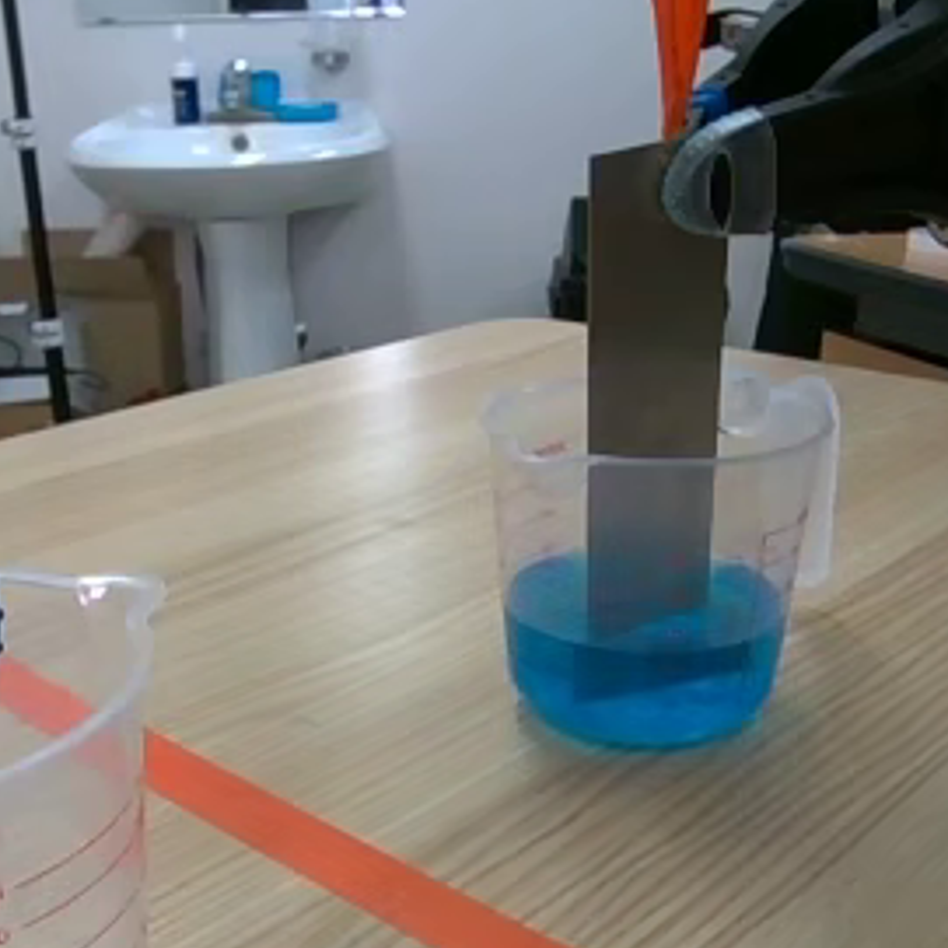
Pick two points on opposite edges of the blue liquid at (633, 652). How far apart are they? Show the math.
True span ≈ 7.3 cm
Edge pixels: (509, 644), (777, 662)
Span in pixels = √((777 − 509)² + (662 − 644)²) = 269 px
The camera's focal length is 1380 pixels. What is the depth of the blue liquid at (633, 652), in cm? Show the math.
Distance = focal length × true span ÷ span in pixels = 1380 × 7.3 ÷ 269 = 37.4 cm
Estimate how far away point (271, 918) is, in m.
0.307
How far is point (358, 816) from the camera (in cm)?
34.7
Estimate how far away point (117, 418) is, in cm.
71.9
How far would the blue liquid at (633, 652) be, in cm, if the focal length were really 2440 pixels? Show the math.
Distance = focal length × true span ÷ span in pixels = 2440 × 7.3 ÷ 269 = 66.2 cm
